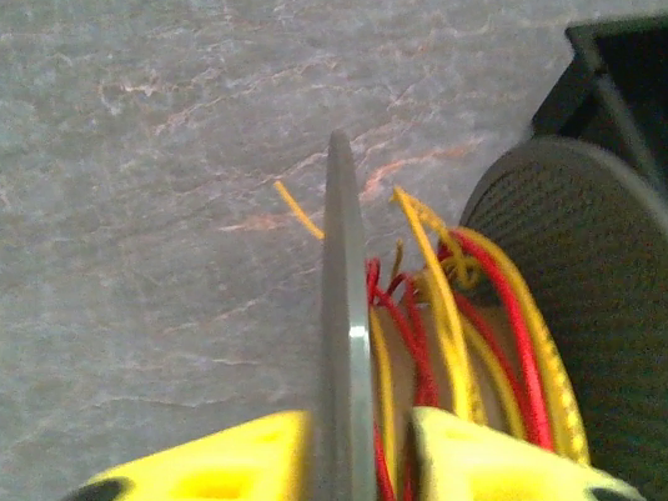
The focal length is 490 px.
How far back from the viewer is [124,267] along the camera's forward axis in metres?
0.285

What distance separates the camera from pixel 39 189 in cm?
30.1

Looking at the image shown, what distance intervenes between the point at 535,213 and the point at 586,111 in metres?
0.162

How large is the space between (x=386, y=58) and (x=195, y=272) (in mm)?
202

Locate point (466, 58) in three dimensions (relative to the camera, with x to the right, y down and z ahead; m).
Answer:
(0.097, -0.141, 0.356)

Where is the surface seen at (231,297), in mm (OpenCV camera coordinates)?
(-58, 27, 282)

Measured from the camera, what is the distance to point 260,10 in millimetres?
362

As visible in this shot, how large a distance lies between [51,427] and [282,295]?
136 mm

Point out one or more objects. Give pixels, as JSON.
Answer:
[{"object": "dark grey spool", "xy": [342, 316]}]

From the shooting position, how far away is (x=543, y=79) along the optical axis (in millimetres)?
353

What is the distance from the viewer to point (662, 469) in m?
0.092

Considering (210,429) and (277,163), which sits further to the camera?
(277,163)

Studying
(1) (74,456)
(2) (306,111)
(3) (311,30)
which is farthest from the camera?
(3) (311,30)

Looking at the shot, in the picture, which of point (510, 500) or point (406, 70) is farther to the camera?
point (406, 70)

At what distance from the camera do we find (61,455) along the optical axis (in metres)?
0.248

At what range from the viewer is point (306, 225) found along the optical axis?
29.9 centimetres

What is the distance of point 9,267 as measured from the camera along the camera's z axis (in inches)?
11.10

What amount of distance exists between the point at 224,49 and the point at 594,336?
31.6cm
